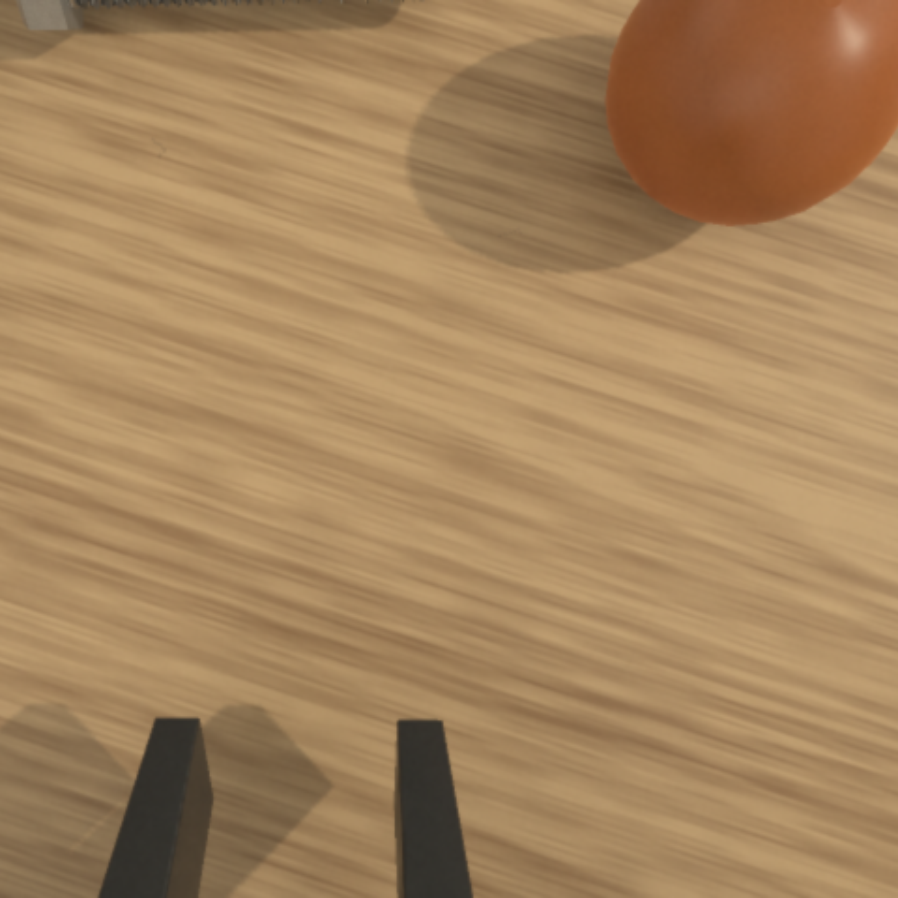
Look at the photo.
find the forward offset of the ball from the fingertips along the approach axis
I need it in m. Number only.
=> 0.050
How far should I advance the hand so its fingertips are level with the point at <362, 521>? I need it in m. Number only.
=> 0.043
You're trying to reach the ball. Move left or right?
=> right
